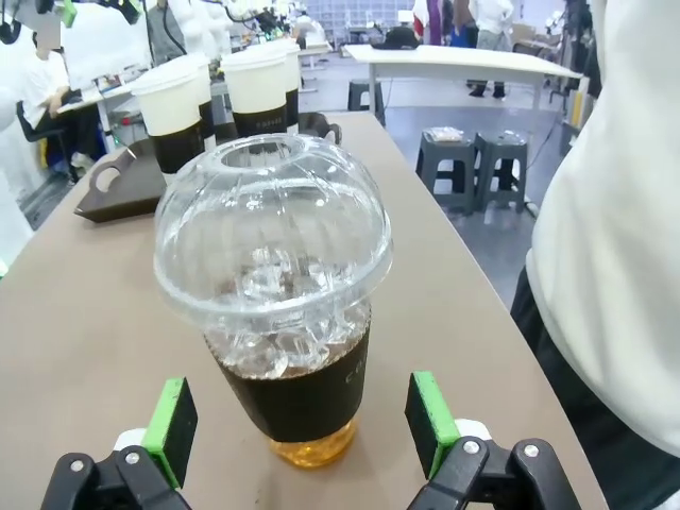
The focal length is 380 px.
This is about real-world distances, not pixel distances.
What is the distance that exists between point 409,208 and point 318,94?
4.246 metres

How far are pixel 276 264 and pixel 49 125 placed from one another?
3.157m

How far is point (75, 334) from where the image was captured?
0.303 meters

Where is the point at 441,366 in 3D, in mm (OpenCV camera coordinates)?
(73, 74, 266)

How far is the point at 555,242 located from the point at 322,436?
0.924 ft

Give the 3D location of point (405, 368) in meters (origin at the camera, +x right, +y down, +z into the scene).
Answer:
(0.046, 0.074, 0.267)

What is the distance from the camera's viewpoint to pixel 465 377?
25.6 cm

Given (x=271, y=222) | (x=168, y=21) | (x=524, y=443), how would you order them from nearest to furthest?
(x=524, y=443)
(x=271, y=222)
(x=168, y=21)

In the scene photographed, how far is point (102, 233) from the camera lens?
1.475 feet

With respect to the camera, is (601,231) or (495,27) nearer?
(601,231)

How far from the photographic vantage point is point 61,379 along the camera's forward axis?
25.9 cm

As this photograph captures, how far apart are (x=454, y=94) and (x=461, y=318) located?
4991 millimetres

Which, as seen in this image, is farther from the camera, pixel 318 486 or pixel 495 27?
pixel 495 27

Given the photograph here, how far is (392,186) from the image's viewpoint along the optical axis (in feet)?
1.609

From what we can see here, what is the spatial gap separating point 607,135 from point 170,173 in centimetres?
49.9

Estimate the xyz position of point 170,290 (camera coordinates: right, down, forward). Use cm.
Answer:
(-5.6, 0.9, 11.7)

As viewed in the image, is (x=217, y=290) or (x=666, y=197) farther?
(x=666, y=197)

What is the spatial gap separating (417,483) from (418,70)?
178.5 cm

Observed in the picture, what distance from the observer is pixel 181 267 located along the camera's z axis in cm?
11.6

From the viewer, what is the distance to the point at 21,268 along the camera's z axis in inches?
15.58

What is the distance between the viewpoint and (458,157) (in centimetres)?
201.4

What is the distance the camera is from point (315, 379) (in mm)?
144

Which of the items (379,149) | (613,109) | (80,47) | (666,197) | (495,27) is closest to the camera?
(666,197)
